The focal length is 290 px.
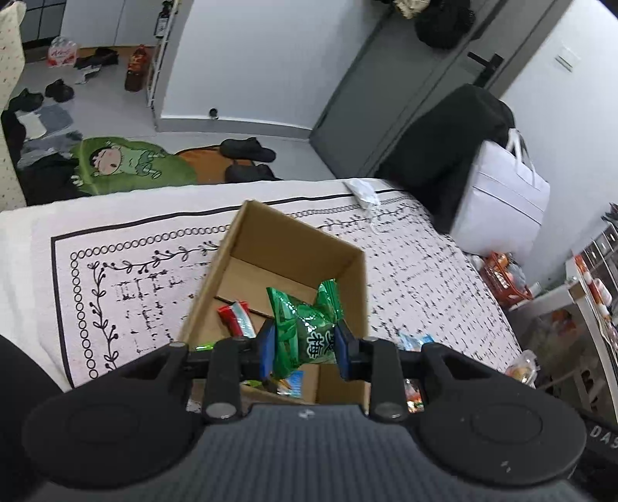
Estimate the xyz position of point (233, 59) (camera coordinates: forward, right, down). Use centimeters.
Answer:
(101.5, -31.7, -87.0)

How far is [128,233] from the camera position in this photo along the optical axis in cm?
31.2

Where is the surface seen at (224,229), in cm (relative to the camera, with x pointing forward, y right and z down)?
(38.7, -11.2, -3.9)

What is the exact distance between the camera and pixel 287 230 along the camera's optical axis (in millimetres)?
329

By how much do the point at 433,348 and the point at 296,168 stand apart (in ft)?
4.59

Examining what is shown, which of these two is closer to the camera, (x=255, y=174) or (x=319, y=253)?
(x=319, y=253)

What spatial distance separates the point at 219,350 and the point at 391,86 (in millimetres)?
1438

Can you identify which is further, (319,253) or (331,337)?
(319,253)

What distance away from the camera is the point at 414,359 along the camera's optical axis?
0.10m

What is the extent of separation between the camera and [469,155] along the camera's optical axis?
1.834ft

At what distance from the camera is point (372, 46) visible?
46.51 inches

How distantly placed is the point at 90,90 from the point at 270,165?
1.18 m

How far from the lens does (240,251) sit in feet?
1.17

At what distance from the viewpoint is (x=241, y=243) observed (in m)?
0.35

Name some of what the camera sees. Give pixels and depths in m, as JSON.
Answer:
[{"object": "white patterned bedspread", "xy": [128, 270], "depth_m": 0.290}, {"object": "red-and-white wrapper", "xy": [236, 317], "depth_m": 0.293}, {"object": "green floor mat", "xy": [128, 164], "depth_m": 0.927}, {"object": "open cardboard box", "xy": [359, 294], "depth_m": 0.300}, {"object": "green snack packet", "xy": [303, 328], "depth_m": 0.137}, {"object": "white bag", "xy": [506, 193], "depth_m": 0.579}]

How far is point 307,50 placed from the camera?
1.13 m

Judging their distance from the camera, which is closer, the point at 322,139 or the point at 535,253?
the point at 535,253

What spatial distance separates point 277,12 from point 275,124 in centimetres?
64.8
